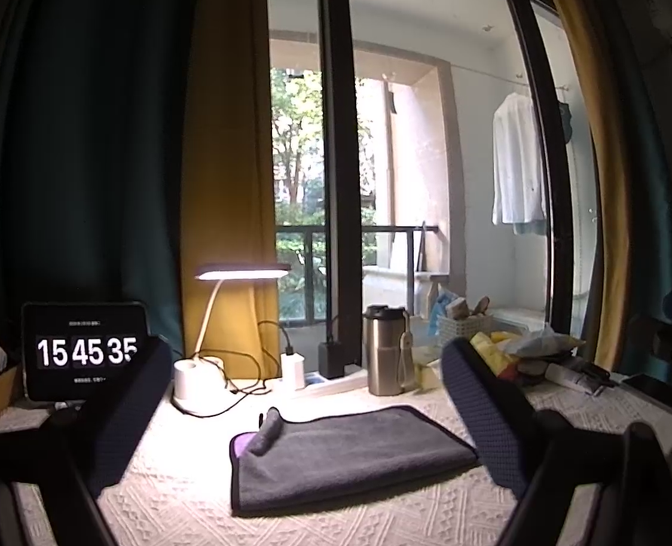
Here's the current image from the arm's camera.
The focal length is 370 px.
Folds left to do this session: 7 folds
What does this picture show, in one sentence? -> A gripper's view of a tabletop by a window, with a cloth laid out in front of a lamp, a clock display, a tumbler and some clutter.
depth from camera for pixel 353,480
[mm] -> Approx. 365 mm
Depth estimate for the folded grey towel at 348,455, please. [mm] -> Approx. 439 mm
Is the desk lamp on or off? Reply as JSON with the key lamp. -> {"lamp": "on"}
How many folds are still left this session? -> There are 7 folds left this session.
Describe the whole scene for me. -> A dark grey cloth lies on a table with a pale textured cover, between two dark gripper fingers. Behind it are a digital clock display, a lit desk lamp, a metal tumbler, a power strip with chargers, and a basket with assorted items on the right. Past the glass is a balcony with a railing, trees outside and a light-coloured shirt hanging up, with dark green and yellow curtains at the sides.
